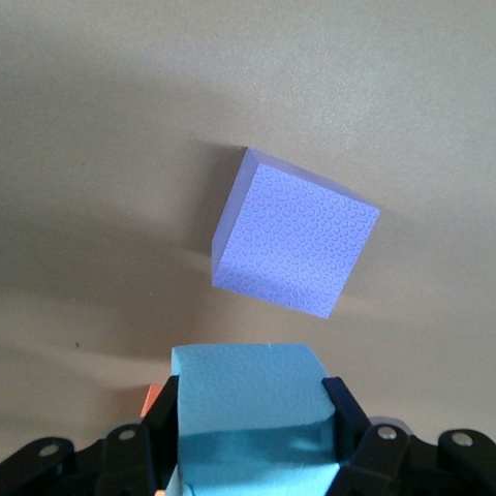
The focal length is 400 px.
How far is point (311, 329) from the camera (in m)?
0.262
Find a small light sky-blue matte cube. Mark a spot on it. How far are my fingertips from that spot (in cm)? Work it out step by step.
Where the fingertips would meet: pixel (258, 395), depth ≈ 16.4 cm
Small light sky-blue matte cube: pixel (251, 409), depth ≈ 13.2 cm
Ahead = object depth - fingertip depth = 13.2 - 16.4 = -3.2 cm
Right of the fingertips ≈ 0.0 cm
Down from the fingertips ≈ -0.7 cm
Straight-line distance = √(ahead² + right² + down²) = √((-3.2)² + 0.0² + (-0.7)²) = 3.3 cm
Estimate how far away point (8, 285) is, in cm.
21.9
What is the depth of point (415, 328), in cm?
27.6
